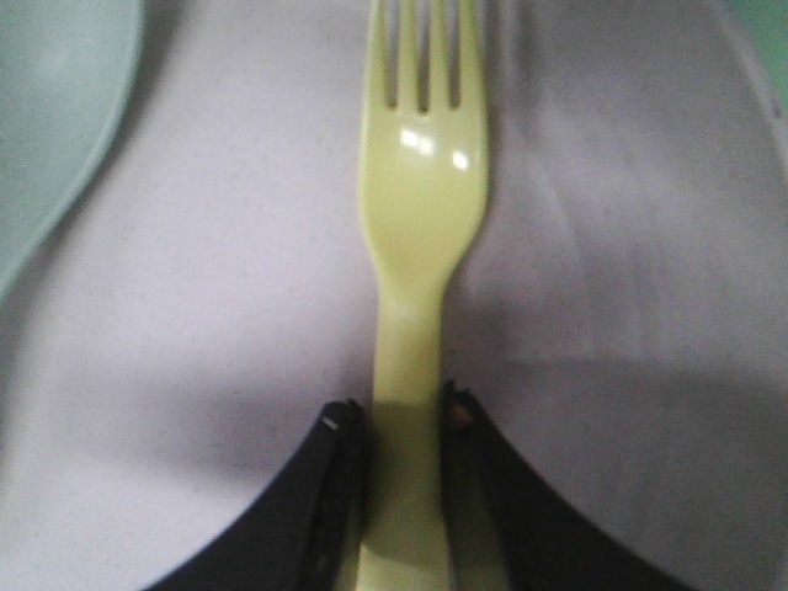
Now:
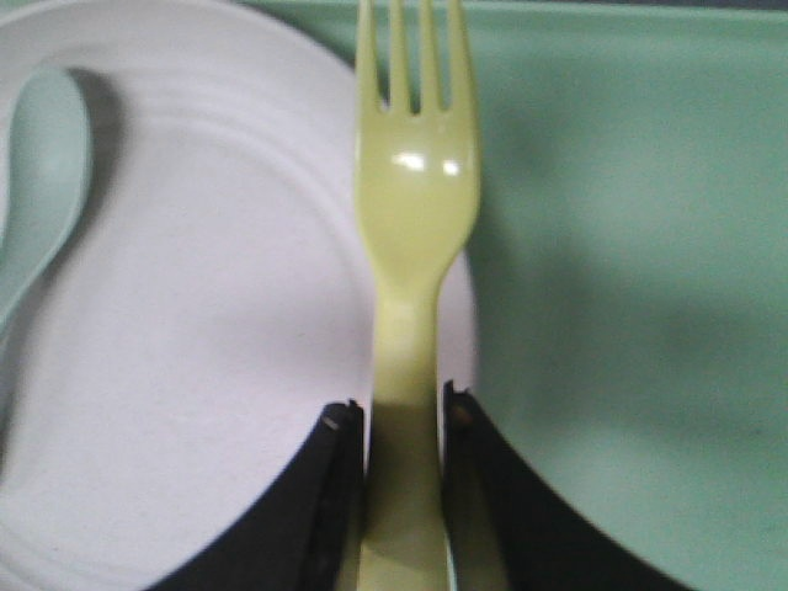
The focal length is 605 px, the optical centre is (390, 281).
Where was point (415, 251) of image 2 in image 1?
moved
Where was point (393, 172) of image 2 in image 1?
moved
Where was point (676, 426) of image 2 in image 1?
out of view
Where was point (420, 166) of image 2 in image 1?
moved
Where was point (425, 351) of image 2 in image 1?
moved
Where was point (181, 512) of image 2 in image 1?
out of view
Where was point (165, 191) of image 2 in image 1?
[225, 78]
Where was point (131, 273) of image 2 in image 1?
[164, 221]
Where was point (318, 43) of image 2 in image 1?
out of view
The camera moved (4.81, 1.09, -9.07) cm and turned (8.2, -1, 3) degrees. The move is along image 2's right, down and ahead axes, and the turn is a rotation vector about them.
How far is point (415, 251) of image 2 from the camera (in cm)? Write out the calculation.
In image 1: it moved, so can't triangulate
Depth by eye ≈ 12.1 cm
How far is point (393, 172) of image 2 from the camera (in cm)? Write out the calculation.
In image 1: it moved, so can't triangulate
Depth by eye ≈ 12.4 cm
